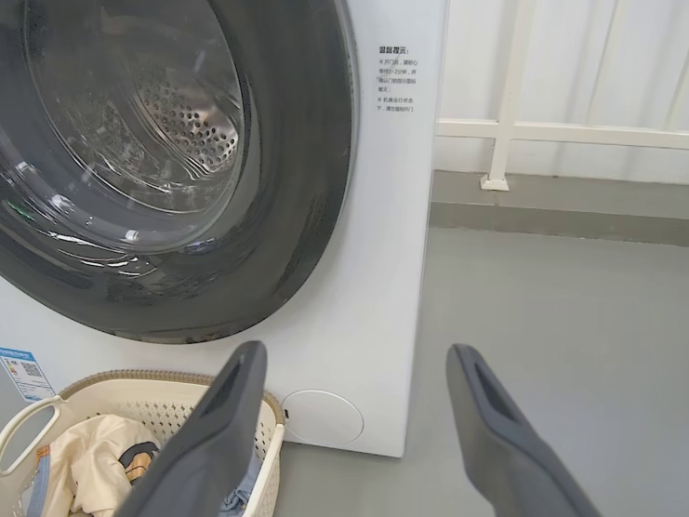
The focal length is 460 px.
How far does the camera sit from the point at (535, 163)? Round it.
About 129 cm.
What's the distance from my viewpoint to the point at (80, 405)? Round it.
About 54 cm.
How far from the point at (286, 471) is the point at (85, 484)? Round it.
About 23 cm.
